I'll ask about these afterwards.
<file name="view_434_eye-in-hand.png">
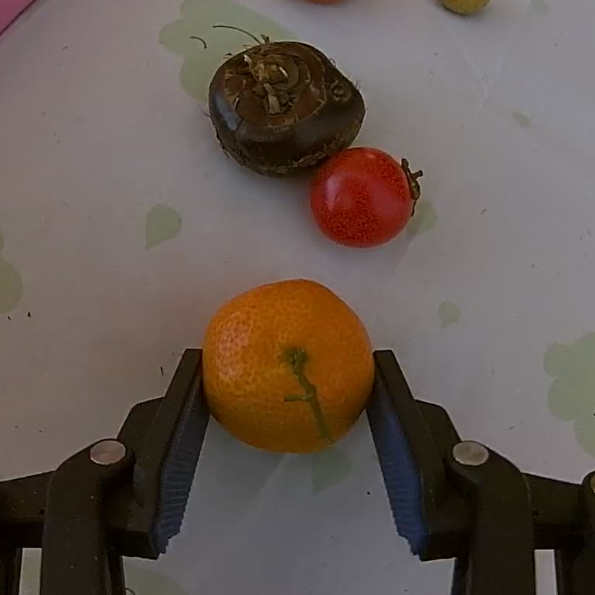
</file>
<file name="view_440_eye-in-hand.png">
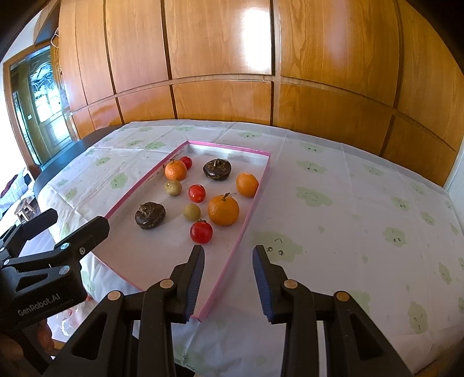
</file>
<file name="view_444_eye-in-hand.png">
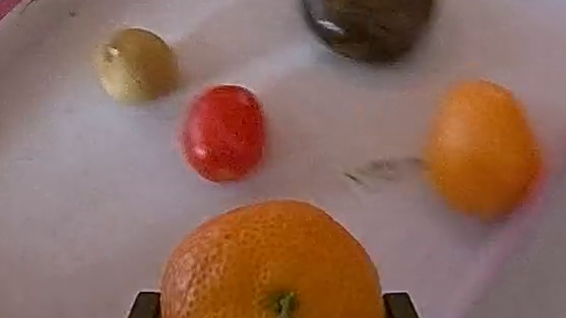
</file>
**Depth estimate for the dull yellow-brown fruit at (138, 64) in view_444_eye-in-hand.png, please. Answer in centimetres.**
19.9 centimeters

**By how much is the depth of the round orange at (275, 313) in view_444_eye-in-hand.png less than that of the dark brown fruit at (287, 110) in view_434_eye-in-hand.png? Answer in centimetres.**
3.2 centimeters

